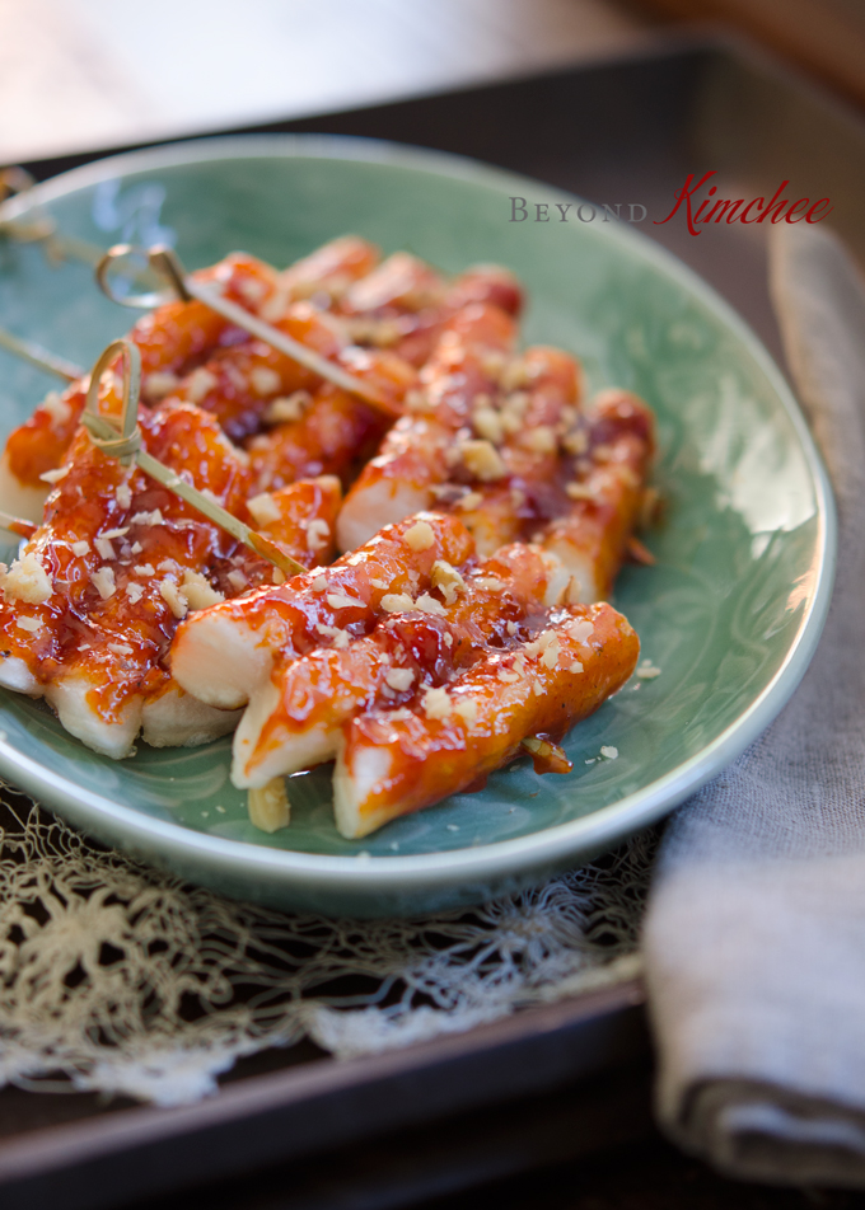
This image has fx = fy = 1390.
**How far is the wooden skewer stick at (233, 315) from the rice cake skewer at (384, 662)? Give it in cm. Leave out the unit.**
9.2

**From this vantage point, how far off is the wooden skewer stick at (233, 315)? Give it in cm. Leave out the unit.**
27.7

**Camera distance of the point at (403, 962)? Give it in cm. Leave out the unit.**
21.3

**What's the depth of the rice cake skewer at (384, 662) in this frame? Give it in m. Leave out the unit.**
0.223

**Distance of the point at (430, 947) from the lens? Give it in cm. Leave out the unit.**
21.6

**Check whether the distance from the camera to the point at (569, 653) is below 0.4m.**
Yes

